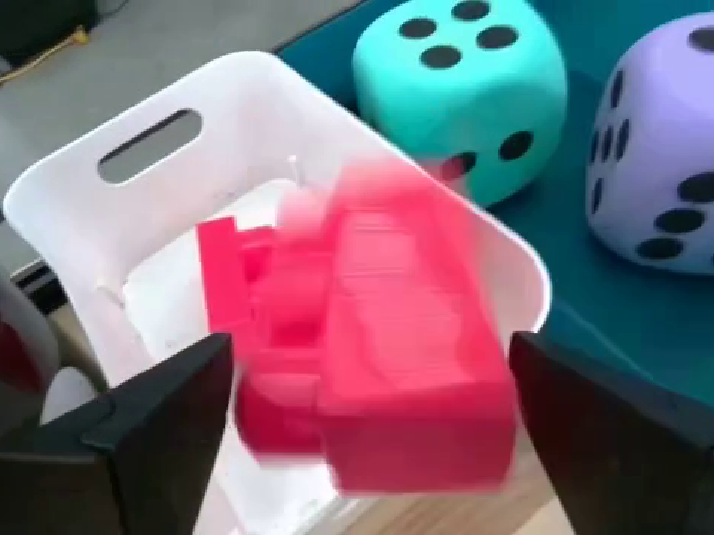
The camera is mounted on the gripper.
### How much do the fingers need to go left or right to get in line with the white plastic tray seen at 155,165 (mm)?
left 102 millimetres

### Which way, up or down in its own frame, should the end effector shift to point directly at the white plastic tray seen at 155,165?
up

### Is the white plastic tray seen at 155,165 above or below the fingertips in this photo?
above

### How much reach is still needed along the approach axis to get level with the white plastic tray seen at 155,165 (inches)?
5.9 inches

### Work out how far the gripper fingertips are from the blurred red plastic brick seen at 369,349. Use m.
0.011 metres

